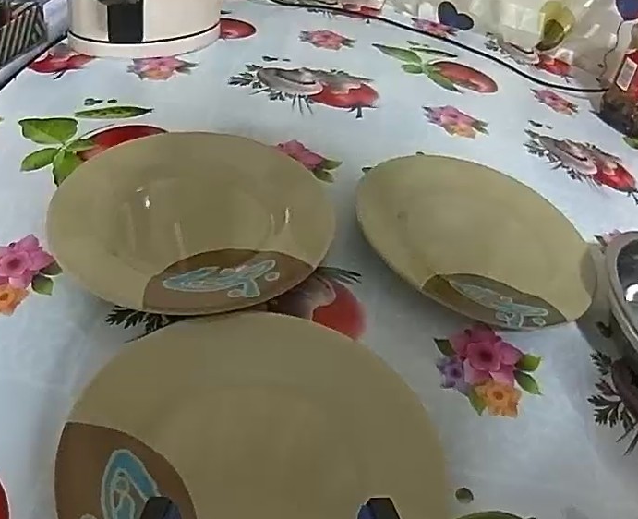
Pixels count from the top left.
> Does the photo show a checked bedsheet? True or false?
false
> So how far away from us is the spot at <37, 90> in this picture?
15.9 inches
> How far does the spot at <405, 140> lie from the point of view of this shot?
16.3 inches
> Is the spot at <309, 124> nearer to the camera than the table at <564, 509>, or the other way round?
the table at <564, 509>
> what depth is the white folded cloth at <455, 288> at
can't see any white folded cloth
